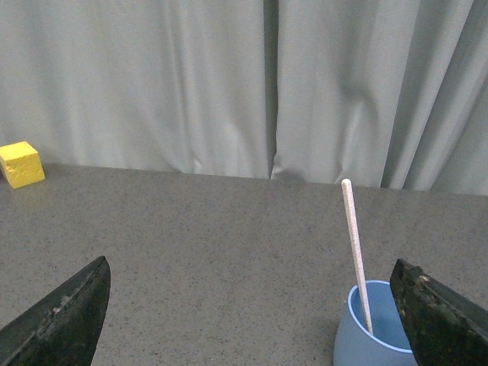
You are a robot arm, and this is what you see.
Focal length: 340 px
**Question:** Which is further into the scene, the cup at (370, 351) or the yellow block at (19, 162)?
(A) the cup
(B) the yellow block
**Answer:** B

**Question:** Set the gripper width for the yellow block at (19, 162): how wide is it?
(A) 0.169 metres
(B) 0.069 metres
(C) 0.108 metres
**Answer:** B

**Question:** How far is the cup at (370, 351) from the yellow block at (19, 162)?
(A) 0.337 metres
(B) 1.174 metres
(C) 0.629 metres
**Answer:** C

